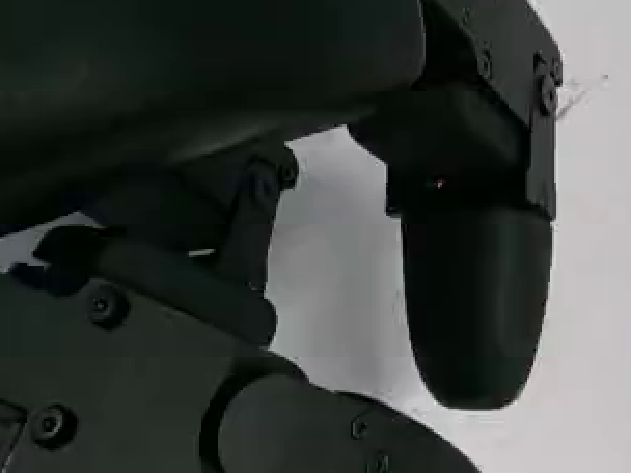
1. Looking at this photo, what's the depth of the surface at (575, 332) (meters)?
Approximately 0.204 meters
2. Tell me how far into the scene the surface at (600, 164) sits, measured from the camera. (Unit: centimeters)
Approximately 21.6 centimeters
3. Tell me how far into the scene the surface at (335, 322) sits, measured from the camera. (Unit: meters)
Approximately 0.188 meters
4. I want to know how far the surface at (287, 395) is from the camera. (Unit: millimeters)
Approximately 96 millimeters
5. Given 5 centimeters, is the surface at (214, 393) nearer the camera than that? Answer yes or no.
No
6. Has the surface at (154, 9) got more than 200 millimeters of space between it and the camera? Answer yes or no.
No
